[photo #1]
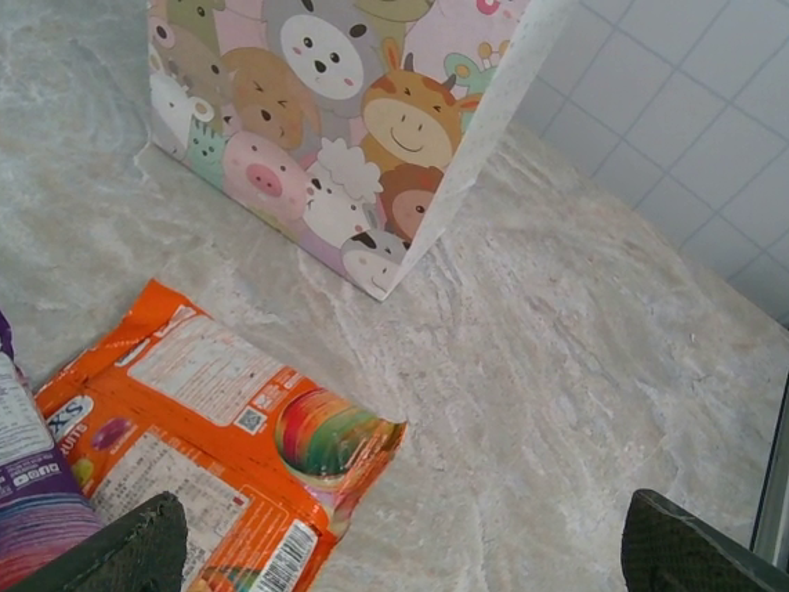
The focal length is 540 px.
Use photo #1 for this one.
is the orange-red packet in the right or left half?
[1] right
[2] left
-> 2
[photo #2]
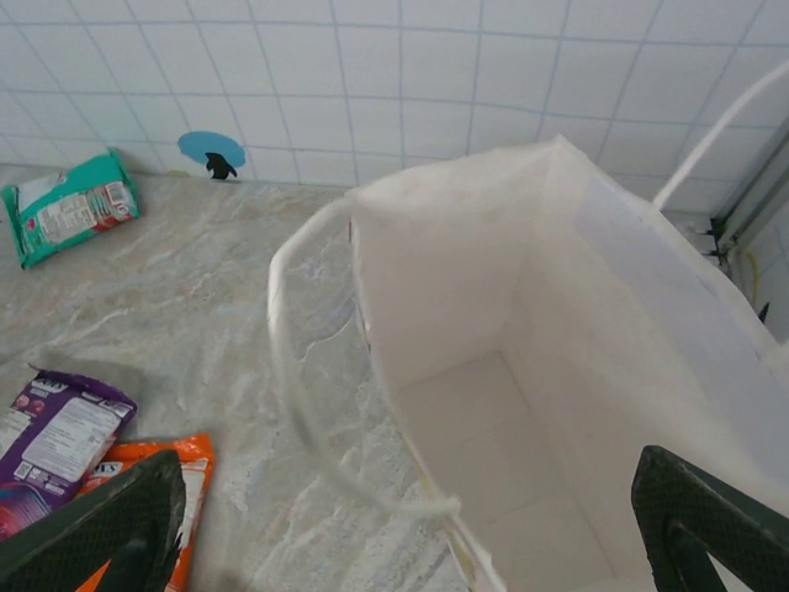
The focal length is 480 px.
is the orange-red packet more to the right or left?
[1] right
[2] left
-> 2
